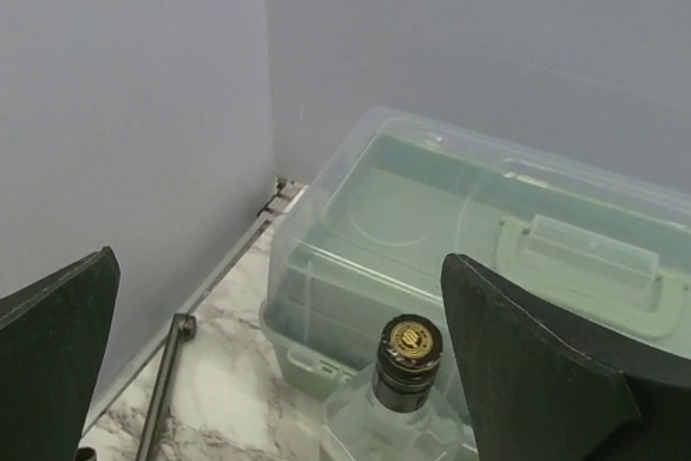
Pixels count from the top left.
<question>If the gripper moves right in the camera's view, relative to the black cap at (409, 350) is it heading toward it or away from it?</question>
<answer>Toward it</answer>
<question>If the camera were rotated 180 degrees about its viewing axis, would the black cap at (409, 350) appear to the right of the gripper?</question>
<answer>No</answer>
